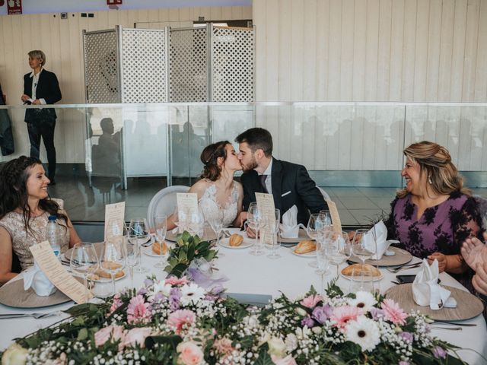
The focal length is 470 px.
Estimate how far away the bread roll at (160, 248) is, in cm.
216.4
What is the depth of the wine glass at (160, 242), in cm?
201.6
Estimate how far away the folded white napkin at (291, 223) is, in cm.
247.1
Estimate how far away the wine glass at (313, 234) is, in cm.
211.7
